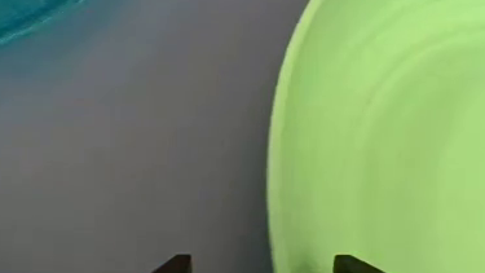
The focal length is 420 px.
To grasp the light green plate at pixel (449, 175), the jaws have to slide right.
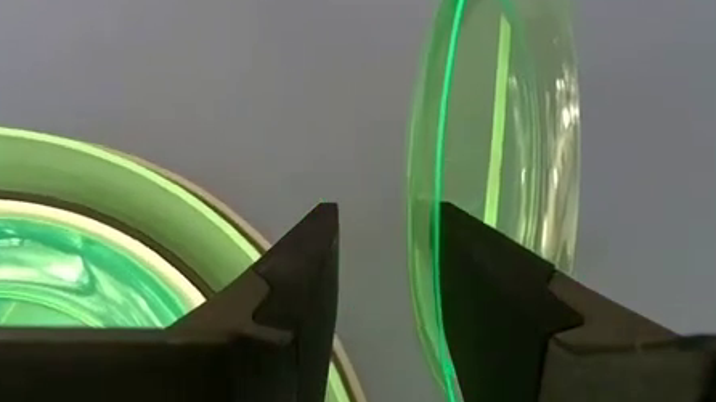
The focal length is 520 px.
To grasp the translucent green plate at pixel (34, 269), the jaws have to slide left.
